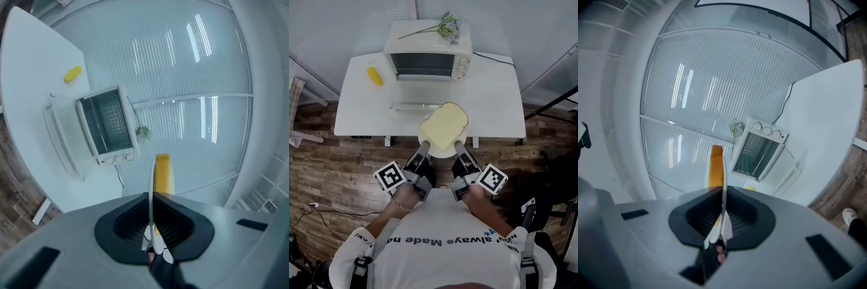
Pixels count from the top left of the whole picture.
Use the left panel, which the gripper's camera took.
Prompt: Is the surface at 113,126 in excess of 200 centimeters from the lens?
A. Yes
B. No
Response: B. No

